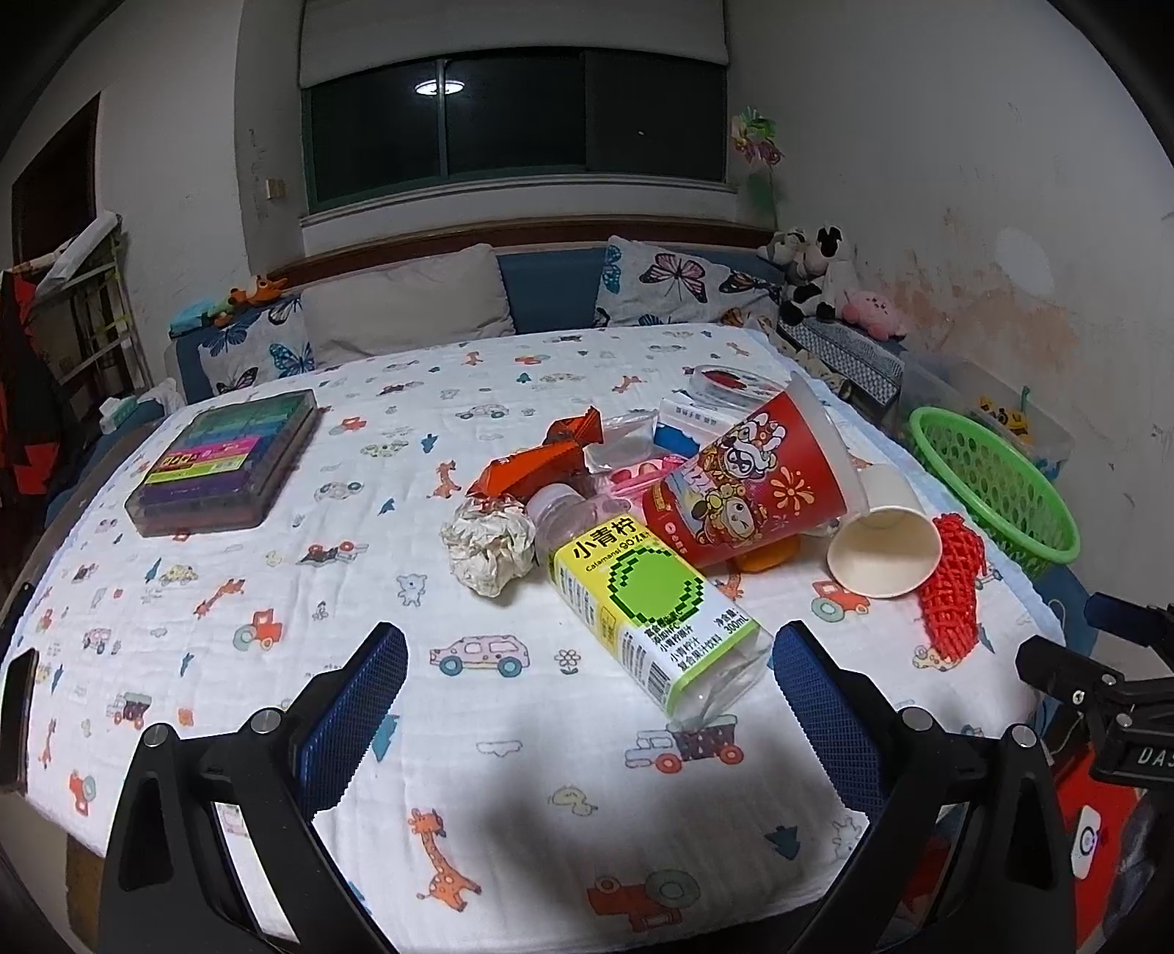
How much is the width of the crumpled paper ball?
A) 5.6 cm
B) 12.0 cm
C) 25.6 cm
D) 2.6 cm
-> A) 5.6 cm
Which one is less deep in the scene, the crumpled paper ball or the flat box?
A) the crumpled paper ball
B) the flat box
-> A) the crumpled paper ball
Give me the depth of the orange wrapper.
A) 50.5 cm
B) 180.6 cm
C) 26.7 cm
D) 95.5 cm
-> C) 26.7 cm
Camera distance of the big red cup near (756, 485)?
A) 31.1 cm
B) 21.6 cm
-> B) 21.6 cm
